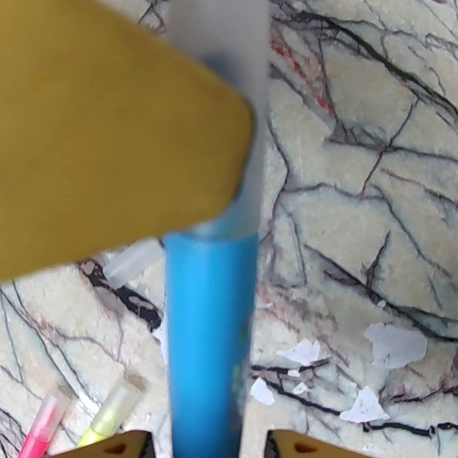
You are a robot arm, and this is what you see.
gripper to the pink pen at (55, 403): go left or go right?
left
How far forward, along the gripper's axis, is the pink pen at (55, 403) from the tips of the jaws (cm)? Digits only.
7.9
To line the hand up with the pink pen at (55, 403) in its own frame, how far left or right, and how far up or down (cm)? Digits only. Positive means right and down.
(-9.8, 11.2)
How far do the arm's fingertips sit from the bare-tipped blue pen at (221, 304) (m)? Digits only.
0.039
